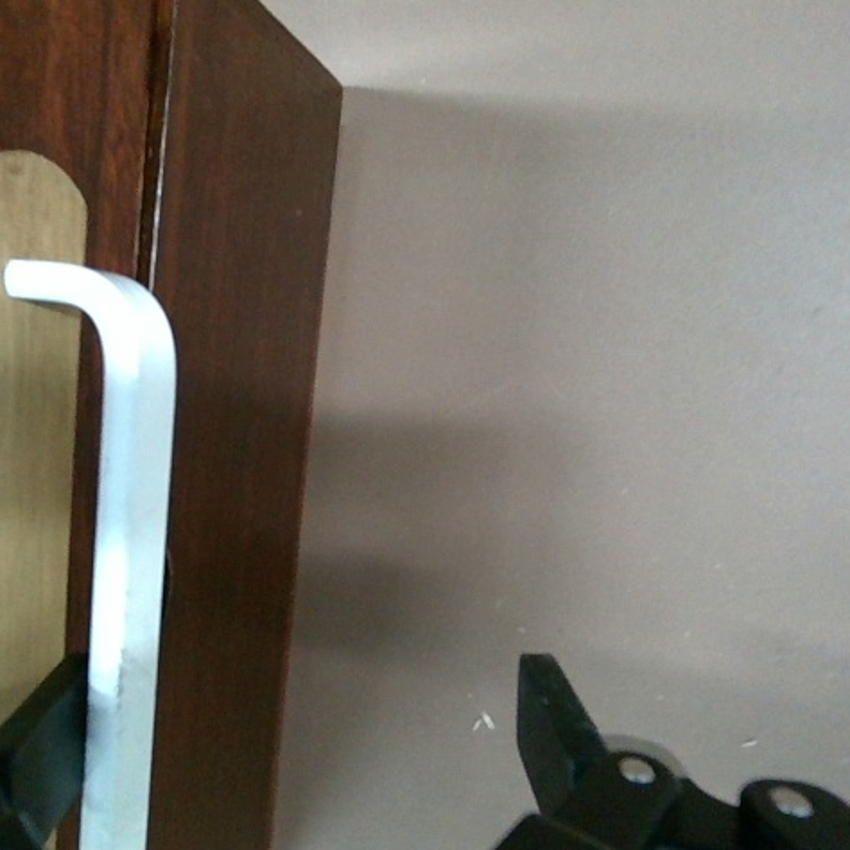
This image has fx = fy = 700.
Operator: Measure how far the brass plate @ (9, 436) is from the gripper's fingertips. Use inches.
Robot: Around 3.5 in to the brass plate @ (9, 436).
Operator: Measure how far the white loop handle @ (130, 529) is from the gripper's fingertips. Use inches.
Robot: Around 2.5 in to the white loop handle @ (130, 529).
